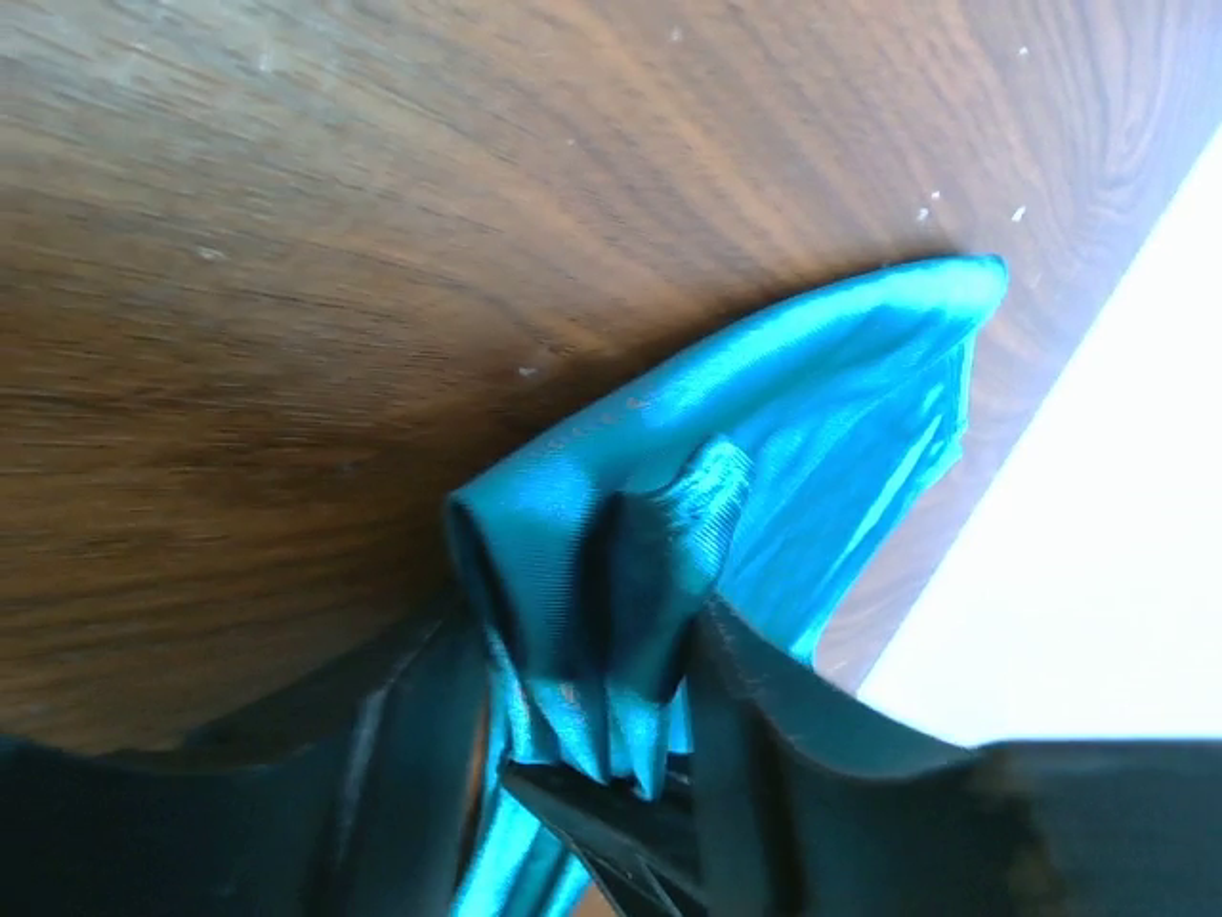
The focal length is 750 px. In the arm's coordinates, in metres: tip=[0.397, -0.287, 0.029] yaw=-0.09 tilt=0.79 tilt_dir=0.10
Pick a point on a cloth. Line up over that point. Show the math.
Cloth: at (631, 533)
Going straight down, the gripper lands at: (526, 542)
Offset right in the picture: about 0.003 m
Offset up in the picture: about 0.020 m
Picture right, in the arm's axes = (cos(yaw), sin(yaw)) = (cos(-0.09), sin(-0.09)) = (0.996, -0.090)
Picture up, in the arm's axes = (-sin(yaw), cos(yaw)) = (0.090, 0.996)
Move = offset right * picture right + offset up * picture up = 0.003 * (0.996, -0.090) + 0.020 * (0.090, 0.996) = (0.005, 0.020) m
New position = tip + move = (0.397, -0.287) + (0.005, 0.020) = (0.402, -0.267) m
Length of the move = sqrt(0.005^2 + 0.020^2) = 0.021 m
Lined up before moving (within 0.02 m)? 0.021 >= 0.02, so no
